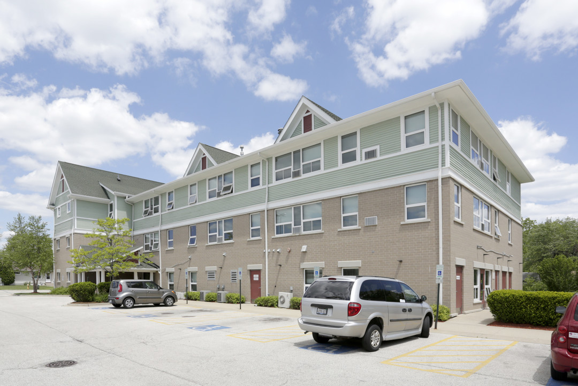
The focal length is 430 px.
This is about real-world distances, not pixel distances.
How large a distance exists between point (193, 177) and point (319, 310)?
22.3 m

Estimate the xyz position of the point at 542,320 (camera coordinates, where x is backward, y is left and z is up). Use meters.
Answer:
(-14.30, -8.34, -4.18)

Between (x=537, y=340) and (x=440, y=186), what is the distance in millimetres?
6653

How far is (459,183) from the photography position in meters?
18.0

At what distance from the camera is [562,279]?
1948cm

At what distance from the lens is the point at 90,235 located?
33844 millimetres

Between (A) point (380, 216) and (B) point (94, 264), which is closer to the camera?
(A) point (380, 216)

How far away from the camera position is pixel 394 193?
18.6 m

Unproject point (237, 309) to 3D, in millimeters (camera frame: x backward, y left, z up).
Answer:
(-22172, 2637, -5916)

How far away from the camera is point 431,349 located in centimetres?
1044

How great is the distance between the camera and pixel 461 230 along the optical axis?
17.9 meters

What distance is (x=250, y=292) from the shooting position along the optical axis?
2530 centimetres

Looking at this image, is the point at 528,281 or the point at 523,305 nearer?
the point at 523,305

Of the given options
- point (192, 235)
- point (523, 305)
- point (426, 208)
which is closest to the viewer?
point (523, 305)

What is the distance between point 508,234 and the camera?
2638 centimetres

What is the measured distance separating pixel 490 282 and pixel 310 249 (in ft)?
30.3

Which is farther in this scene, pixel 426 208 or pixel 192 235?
pixel 192 235

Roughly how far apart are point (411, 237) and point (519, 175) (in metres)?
16.0

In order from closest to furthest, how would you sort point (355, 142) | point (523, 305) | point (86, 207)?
1. point (523, 305)
2. point (355, 142)
3. point (86, 207)

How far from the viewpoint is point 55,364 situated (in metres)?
8.80

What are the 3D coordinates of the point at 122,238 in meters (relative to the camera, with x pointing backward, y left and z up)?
(-32.53, 12.45, -3.43)

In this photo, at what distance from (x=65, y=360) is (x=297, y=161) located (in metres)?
16.1

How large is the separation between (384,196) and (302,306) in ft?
30.1
